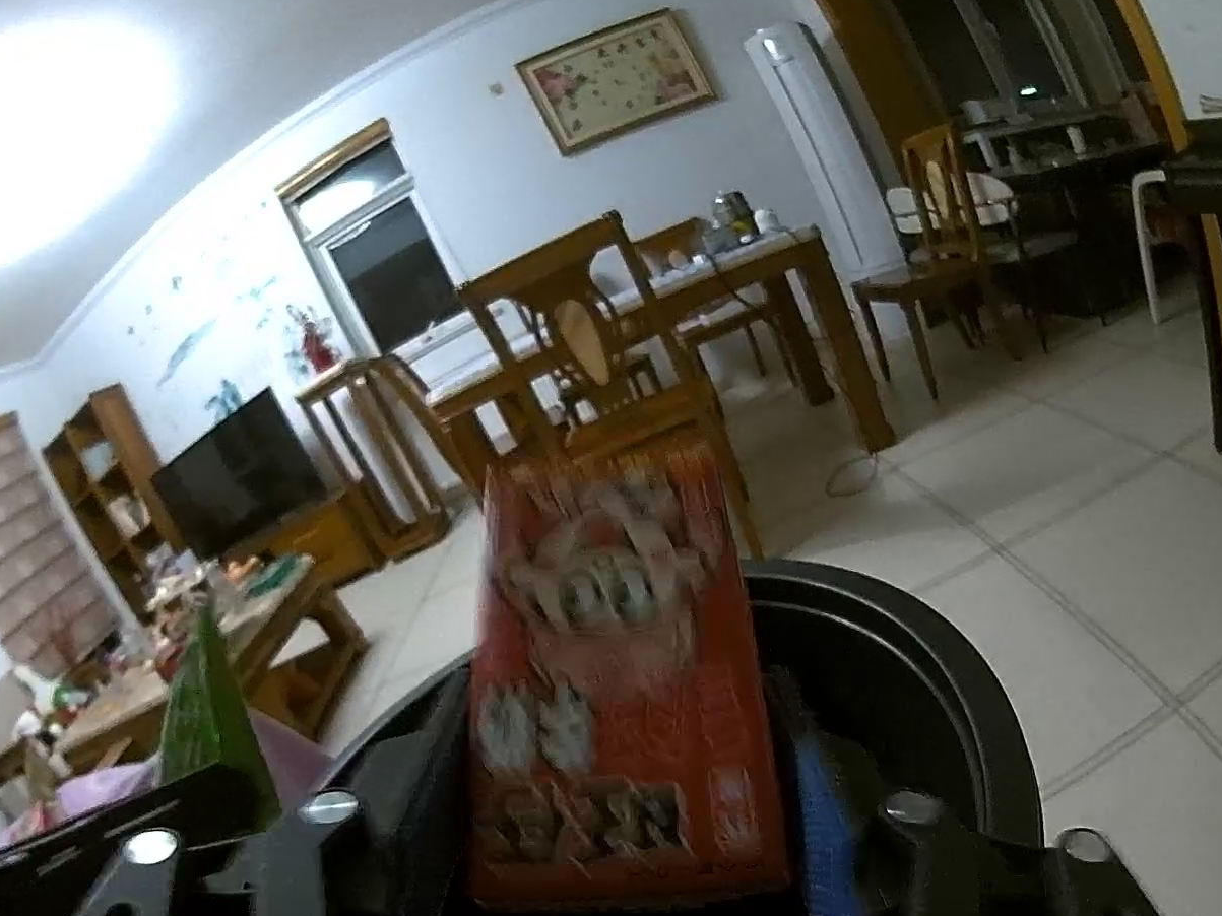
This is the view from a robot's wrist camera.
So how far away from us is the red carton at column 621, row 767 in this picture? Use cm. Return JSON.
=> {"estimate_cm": 9.3}
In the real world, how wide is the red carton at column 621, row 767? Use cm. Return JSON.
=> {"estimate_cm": 4.7}
